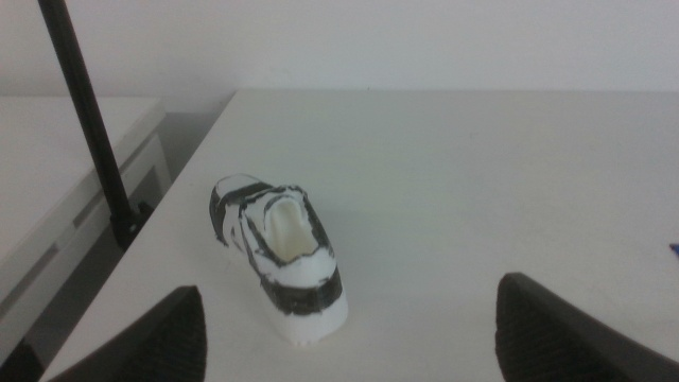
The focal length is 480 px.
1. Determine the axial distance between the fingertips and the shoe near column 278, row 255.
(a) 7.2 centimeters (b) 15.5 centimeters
b
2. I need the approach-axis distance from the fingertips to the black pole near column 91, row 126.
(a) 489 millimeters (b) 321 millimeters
b
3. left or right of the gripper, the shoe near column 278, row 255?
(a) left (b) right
a
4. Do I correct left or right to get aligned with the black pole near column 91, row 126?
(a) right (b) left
b
